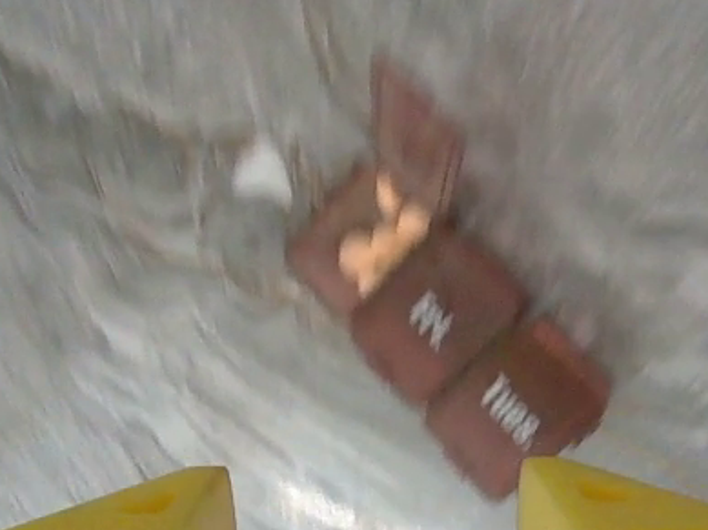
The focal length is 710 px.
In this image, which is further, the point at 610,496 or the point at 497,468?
the point at 497,468

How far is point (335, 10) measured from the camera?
0.206m

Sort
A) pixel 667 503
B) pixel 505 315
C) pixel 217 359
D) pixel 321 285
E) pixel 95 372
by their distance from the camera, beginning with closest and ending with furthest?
pixel 667 503
pixel 505 315
pixel 321 285
pixel 217 359
pixel 95 372

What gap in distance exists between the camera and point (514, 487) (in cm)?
16.9

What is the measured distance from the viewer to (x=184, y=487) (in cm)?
8.4

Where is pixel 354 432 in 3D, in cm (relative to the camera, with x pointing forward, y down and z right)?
(21.0, 4.9, 0.0)

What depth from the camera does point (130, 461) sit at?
24.7 cm

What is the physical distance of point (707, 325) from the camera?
0.169 meters

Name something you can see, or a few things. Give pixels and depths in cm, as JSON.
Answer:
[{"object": "marble table", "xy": [57, 336], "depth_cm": 25.9}, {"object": "containers", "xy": [466, 326], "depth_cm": 17.0}]

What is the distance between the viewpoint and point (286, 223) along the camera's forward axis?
8.52 inches

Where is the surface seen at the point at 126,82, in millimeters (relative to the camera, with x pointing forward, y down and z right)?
(241, -62, -78)

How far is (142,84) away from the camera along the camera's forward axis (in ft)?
0.781

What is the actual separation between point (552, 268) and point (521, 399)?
0.121 feet

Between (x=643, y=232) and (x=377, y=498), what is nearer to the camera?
(x=643, y=232)

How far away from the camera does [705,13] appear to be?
0.541ft

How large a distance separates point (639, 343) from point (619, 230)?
2.8 centimetres

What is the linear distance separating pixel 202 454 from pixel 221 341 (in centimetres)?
3.8

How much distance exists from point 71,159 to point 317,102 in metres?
0.100
